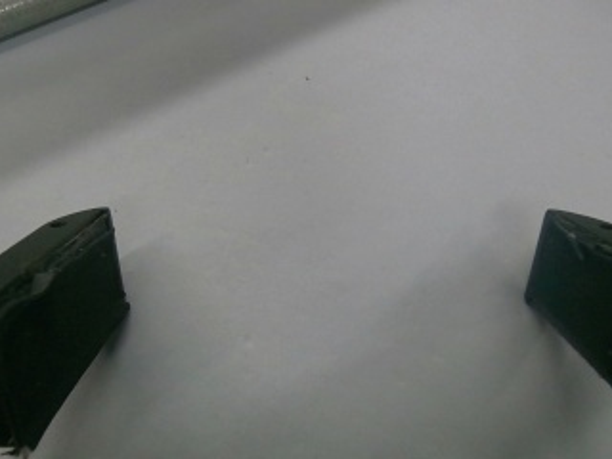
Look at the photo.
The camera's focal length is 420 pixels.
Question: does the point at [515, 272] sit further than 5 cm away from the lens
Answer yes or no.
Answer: yes

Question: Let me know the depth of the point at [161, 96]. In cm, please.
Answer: about 11.9 cm

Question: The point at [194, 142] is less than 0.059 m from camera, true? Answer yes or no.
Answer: no

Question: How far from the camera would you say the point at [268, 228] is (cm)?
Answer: about 10.4 cm

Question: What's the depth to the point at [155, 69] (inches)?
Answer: about 4.8 in

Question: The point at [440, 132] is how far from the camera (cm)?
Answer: about 11.8 cm

